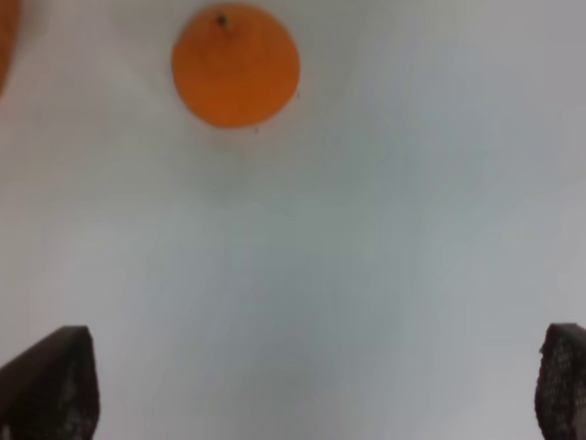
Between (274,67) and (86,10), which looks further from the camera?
(86,10)

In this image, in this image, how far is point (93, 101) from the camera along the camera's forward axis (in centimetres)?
43.1

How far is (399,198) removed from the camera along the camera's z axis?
0.41 meters

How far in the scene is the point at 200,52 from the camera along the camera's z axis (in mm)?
368

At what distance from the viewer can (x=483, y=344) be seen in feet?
1.27

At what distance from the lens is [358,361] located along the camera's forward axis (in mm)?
385

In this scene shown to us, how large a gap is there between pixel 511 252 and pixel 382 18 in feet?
0.66

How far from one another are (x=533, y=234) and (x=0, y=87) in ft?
1.28

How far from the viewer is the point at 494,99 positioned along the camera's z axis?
43.4 cm

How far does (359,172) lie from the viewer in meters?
0.42

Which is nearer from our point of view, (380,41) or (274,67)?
(274,67)

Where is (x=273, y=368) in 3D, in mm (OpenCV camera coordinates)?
(-13, 96, 384)

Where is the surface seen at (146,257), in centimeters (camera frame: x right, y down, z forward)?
(-9.9, 2.5, 40.1)

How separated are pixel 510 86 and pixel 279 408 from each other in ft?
0.93

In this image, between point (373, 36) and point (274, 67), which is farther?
point (373, 36)

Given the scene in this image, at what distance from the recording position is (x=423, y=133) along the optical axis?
1.399 feet

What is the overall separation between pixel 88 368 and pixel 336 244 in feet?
0.98

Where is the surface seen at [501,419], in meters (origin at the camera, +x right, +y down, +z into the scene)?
(0.132, 0.127, 0.378)

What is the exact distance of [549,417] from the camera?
0.384 ft

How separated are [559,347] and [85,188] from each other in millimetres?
360

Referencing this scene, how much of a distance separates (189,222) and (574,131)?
0.930ft
